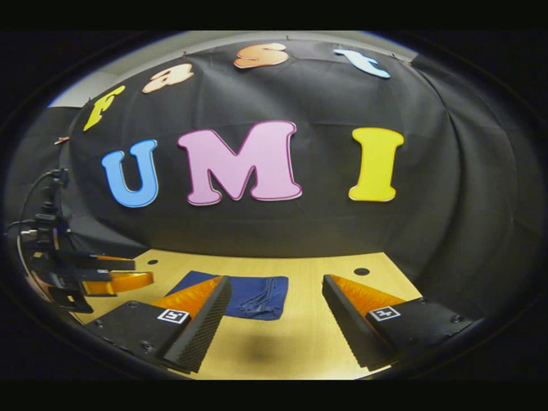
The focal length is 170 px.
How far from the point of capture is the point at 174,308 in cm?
7.2

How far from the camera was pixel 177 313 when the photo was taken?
2.44 inches

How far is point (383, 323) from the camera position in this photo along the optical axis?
0.159 feet

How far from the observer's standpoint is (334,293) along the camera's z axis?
10.5 centimetres

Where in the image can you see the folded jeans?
(250, 297)

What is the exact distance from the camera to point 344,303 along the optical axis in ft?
0.280

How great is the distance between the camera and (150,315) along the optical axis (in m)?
0.051

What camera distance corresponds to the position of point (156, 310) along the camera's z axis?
0.193 ft
